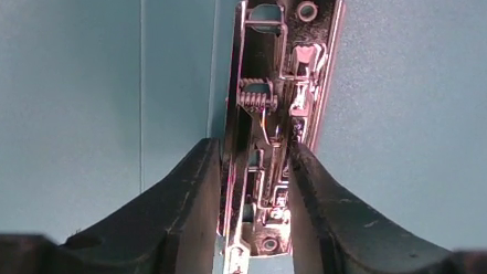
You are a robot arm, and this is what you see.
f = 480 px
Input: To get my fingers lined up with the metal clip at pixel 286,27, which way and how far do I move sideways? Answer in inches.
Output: 0.4 right
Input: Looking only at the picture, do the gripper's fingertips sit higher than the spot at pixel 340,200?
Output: yes
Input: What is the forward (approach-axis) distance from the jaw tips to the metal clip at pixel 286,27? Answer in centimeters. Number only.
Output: 2.2
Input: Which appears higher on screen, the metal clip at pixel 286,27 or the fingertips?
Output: the metal clip at pixel 286,27
